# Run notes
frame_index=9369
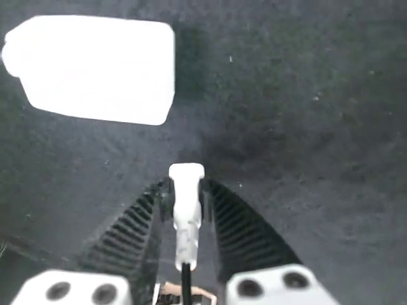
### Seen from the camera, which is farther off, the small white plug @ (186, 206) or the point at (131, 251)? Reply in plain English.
Looks like the small white plug @ (186, 206).

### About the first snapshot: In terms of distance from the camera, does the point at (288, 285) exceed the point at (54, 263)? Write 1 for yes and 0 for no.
0

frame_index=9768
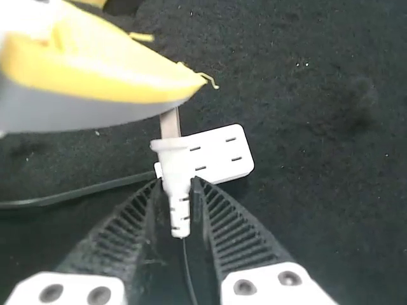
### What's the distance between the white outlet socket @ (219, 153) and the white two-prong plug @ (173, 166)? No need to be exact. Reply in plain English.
Approximately 0.05 m.

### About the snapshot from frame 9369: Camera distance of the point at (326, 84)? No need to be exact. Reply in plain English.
Roughly 0.11 m from the viewpoint.

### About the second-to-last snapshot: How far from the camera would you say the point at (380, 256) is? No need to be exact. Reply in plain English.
Roughly 0.17 m.

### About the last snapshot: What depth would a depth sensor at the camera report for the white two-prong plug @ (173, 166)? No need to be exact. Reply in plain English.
The depth is 0.12 m.

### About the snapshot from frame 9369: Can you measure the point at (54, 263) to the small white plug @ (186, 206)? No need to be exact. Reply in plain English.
approx 0.17 m

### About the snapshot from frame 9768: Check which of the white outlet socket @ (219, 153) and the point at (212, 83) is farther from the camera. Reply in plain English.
That's the point at (212, 83).

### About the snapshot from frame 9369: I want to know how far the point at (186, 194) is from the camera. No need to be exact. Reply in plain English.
I'd say 0.13 m.

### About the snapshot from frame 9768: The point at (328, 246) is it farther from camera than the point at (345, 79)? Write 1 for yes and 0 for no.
0

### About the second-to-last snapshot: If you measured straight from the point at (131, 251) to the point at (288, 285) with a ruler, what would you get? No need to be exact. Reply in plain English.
Somewhere around 0.05 m.

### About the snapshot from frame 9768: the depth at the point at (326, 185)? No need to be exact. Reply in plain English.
Roughly 0.19 m from the viewpoint.

